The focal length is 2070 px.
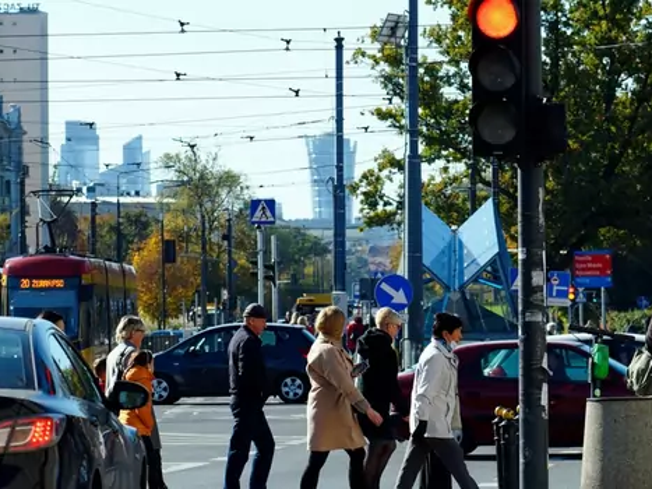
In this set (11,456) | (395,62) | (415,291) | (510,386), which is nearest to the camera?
(11,456)

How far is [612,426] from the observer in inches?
566

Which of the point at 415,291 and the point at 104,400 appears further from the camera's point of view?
the point at 415,291

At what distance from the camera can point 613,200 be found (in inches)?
2526

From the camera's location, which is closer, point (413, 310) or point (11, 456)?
point (11, 456)

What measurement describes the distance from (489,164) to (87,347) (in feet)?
75.0

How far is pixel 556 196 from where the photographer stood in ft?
209

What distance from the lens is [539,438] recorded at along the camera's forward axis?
12626 millimetres

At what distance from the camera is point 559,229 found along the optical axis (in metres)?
64.1

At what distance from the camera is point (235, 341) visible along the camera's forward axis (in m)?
16.5

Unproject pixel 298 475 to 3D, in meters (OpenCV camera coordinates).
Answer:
(-0.28, 2.34, 20.92)

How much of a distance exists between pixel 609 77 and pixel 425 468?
4830cm

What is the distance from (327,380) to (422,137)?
4959 centimetres

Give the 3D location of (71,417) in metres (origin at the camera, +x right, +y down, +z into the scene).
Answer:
(-1.24, 0.84, 10.07)

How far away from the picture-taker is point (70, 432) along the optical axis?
999cm

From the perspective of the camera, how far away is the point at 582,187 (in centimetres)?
6335

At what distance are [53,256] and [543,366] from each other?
2982cm

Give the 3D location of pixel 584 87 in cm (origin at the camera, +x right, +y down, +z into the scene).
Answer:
(778, -473, 6244)

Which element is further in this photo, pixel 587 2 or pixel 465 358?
pixel 587 2

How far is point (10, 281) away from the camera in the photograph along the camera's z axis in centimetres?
4124

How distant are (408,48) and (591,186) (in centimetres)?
2868

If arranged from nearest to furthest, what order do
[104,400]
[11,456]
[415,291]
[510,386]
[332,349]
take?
[11,456]
[104,400]
[332,349]
[510,386]
[415,291]

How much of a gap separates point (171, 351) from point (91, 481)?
28188 mm
